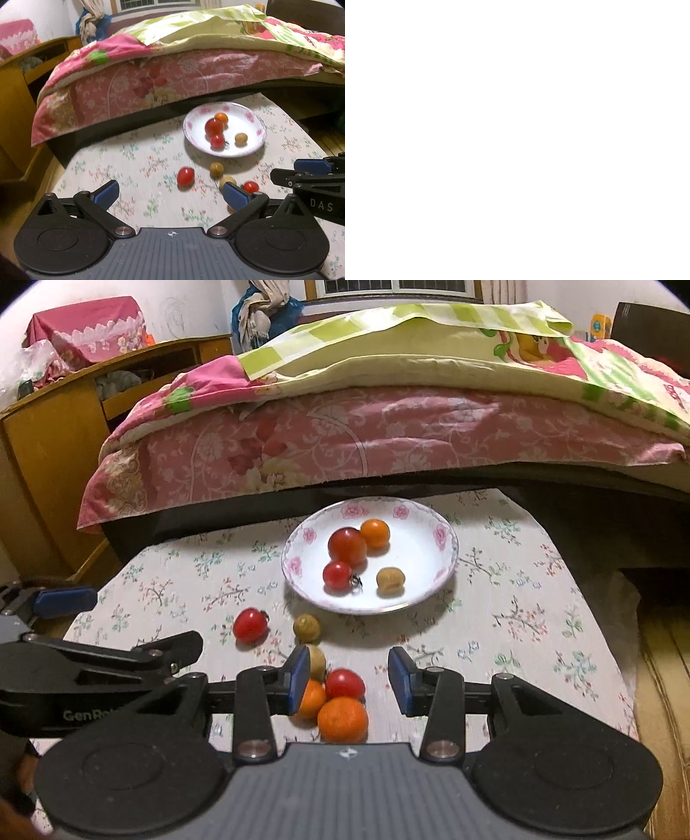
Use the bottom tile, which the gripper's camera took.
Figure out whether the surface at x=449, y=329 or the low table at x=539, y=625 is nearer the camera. The low table at x=539, y=625.
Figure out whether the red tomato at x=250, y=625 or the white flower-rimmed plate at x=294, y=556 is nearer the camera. The red tomato.
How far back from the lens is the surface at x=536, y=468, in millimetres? 354 mm.
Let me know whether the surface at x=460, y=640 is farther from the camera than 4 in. Yep.
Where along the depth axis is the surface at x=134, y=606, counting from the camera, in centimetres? 36.1 cm.
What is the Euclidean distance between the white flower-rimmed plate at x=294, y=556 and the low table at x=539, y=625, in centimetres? 26.2 cm.
